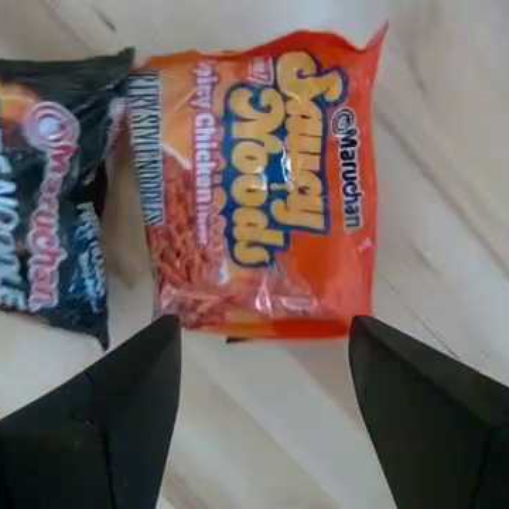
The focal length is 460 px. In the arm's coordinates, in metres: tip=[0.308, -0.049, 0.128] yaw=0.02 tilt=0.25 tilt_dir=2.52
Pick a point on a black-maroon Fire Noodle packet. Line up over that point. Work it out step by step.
Black-maroon Fire Noodle packet: at (9, 191)
Spot straight below the gripper: (290, 260)
Error right in the image ≈ -0.130 m
Error up in the image ≈ 0.027 m
Image right, in the arm's axes = (cos(yaw), sin(yaw)) = (cos(0.02), sin(0.02)) = (1.000, 0.020)
Image up, in the arm's axes = (-sin(yaw), cos(yaw)) = (-0.020, 1.000)
Move = error right × image right + error up × image up = -0.130 × (1.000, 0.020) + 0.027 × (-0.020, 1.000) = (-0.131, 0.024) m
New position = tip + move = (0.308, -0.049) + (-0.131, 0.024) = (0.177, -0.025) m
Distance to move = √((-0.131)² + 0.024²) = 0.133 m
Lined up before the move (within 0.02 m)? 0.133 ≥ 0.02, so no
